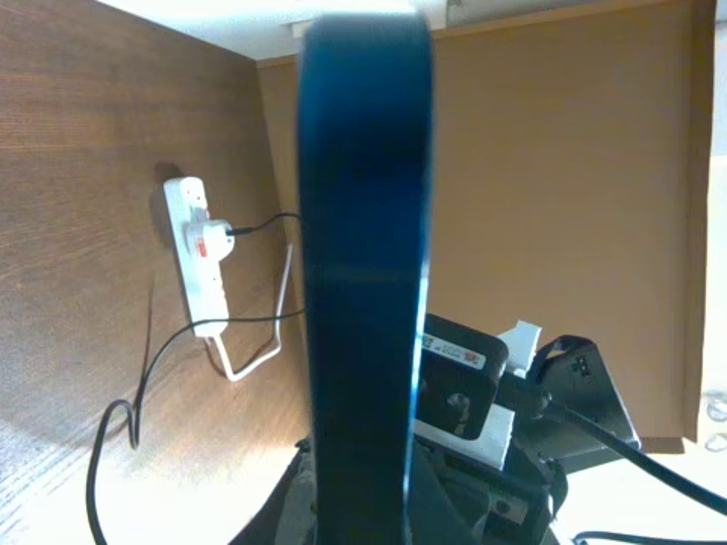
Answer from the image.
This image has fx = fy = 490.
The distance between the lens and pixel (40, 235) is 42.0 centimeters.
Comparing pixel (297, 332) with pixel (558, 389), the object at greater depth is pixel (297, 332).
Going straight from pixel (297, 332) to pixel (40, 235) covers 66.5 centimeters.
